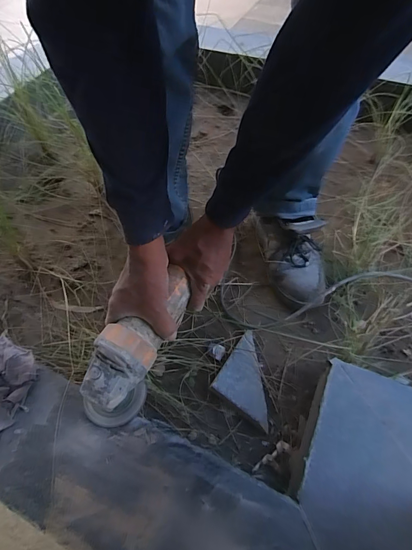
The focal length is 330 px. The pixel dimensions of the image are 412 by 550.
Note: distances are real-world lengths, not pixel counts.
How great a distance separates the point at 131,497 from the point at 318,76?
47.4cm

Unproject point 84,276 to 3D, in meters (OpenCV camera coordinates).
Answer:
(-0.256, 0.004, 0.689)

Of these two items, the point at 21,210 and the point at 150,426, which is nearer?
the point at 150,426

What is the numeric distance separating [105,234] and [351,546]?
0.69 m

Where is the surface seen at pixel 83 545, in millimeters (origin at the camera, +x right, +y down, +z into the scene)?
(-136, 300, 361)

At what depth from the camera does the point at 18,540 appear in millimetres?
321

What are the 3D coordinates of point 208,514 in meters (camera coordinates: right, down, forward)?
(0.003, 0.275, 0.375)

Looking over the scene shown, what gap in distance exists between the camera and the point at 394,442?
40.5 centimetres

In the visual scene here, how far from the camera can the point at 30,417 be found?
44.1 cm

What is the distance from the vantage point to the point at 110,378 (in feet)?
1.30

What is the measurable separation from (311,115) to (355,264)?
0.42 m

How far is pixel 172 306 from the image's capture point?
0.44 m

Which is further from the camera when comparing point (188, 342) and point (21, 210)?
point (21, 210)

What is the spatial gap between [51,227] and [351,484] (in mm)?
768

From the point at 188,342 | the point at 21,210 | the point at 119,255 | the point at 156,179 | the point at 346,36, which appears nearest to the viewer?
the point at 346,36

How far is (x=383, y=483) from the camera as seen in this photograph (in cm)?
38.1

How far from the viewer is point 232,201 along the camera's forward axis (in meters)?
0.36

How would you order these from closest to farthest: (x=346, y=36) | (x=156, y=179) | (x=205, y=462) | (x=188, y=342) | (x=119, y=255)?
(x=346, y=36)
(x=156, y=179)
(x=205, y=462)
(x=188, y=342)
(x=119, y=255)

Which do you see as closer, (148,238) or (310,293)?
(148,238)

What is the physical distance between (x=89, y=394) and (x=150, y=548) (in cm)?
18.0

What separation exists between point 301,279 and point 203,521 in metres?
0.41

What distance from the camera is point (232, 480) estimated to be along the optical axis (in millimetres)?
393

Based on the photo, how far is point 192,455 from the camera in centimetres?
40.9
